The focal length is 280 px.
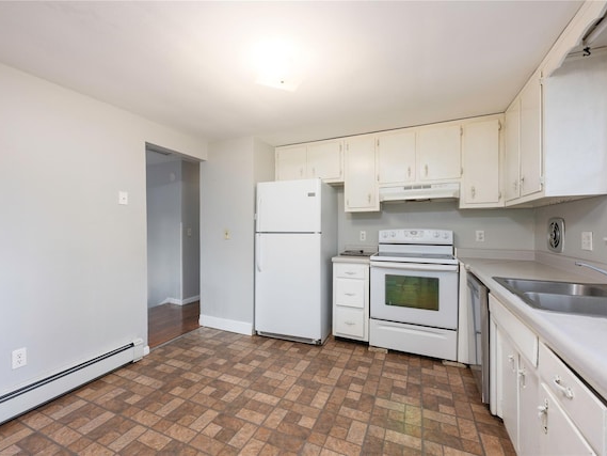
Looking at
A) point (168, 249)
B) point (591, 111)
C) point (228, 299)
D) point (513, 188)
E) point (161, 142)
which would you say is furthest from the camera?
point (168, 249)

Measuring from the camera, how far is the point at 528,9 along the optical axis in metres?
1.35

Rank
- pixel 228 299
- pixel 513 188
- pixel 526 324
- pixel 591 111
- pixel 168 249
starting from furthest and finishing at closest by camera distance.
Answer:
1. pixel 168 249
2. pixel 228 299
3. pixel 513 188
4. pixel 591 111
5. pixel 526 324

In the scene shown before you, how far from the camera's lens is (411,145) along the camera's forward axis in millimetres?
2874

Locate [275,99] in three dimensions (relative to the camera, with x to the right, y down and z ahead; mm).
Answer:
(-231, -1041, 2231)

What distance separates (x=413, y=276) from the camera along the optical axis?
2.60 metres

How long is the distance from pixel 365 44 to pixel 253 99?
100 centimetres

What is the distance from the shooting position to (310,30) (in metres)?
1.46

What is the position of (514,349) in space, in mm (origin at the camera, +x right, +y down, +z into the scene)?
(1014, 586, 1368)

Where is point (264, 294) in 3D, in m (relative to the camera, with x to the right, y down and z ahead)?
(-0.45, 0.74, 3.05)

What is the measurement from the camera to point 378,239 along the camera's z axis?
327 centimetres

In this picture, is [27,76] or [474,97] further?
[474,97]

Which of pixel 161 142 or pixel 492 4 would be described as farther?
pixel 161 142

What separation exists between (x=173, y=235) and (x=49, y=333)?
262 centimetres

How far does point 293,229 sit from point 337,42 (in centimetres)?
175

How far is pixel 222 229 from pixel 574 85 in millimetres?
3089

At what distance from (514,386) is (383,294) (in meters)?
1.34

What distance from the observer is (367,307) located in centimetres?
282

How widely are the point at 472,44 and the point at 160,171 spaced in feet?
14.5

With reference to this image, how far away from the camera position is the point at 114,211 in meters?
2.30

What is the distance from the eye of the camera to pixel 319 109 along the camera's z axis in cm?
243

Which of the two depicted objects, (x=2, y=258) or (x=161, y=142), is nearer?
(x=2, y=258)

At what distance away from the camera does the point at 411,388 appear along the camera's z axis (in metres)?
2.10
